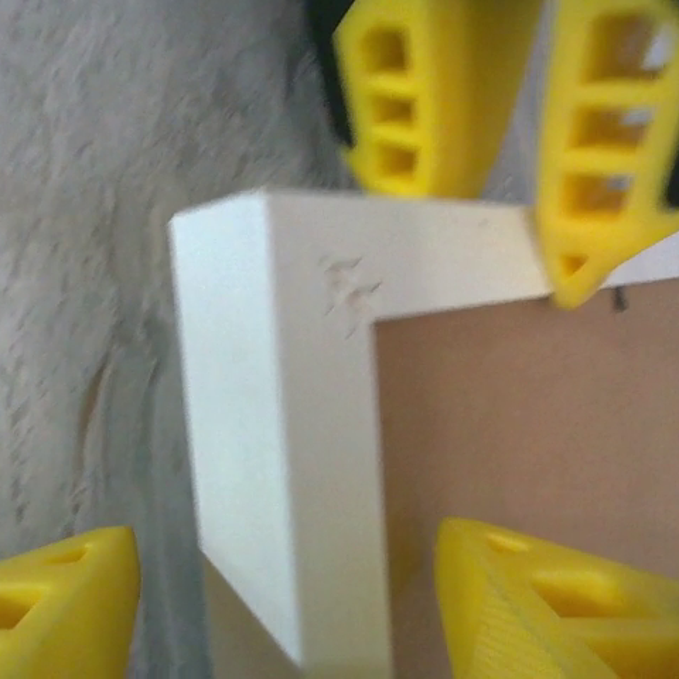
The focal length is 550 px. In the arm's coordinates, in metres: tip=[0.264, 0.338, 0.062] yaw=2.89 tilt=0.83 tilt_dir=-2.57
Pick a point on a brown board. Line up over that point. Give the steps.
Brown board: at (569, 427)
Going straight down, the gripper lands at: (286, 549)
Error right in the picture ≈ 0.079 m
Error up in the picture ≈ 0.018 m
Picture right, in the arm's axes = (cos(yaw), sin(yaw)) = (cos(2.89), sin(2.89)) = (-0.969, 0.249)
Picture up, in the arm's axes = (-sin(yaw), cos(yaw)) = (-0.249, -0.969)
Move = error right · picture right + error up · picture up = 0.079 · (-0.969, 0.249) + 0.018 · (-0.249, -0.969) = (-0.081, 0.002) m
Target = tip + move = (0.264, 0.338) + (-0.081, 0.002) = (0.183, 0.340) m
Distance to move = √((-0.081)² + 0.002²) = 0.081 m
Already lined up (within 0.02 m)? 0.081 ≥ 0.02, so no
